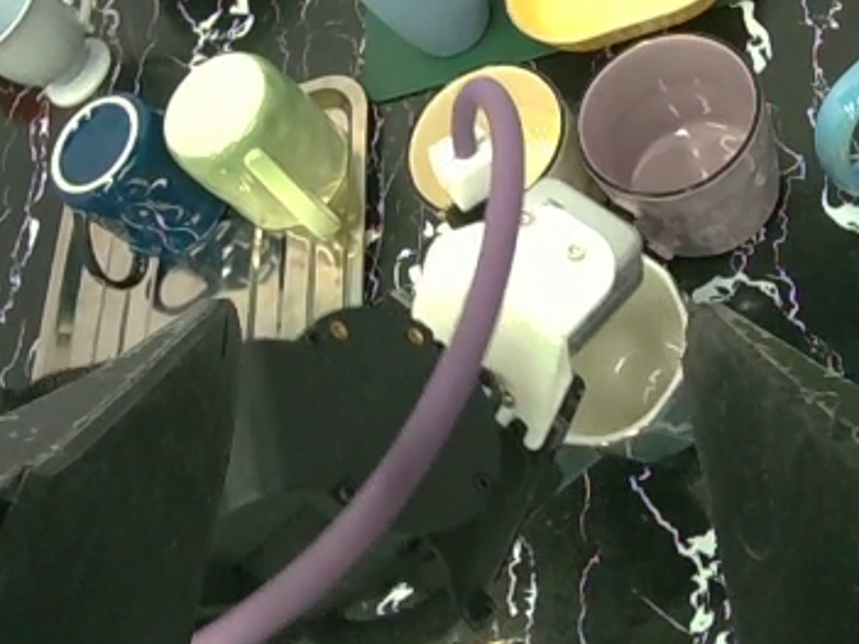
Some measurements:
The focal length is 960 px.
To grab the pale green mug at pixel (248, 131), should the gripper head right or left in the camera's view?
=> left
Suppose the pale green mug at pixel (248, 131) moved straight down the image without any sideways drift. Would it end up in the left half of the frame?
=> yes
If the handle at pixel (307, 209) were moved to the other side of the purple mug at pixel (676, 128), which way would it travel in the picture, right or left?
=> right
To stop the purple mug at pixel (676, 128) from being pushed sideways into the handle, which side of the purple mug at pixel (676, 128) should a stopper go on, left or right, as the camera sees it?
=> left
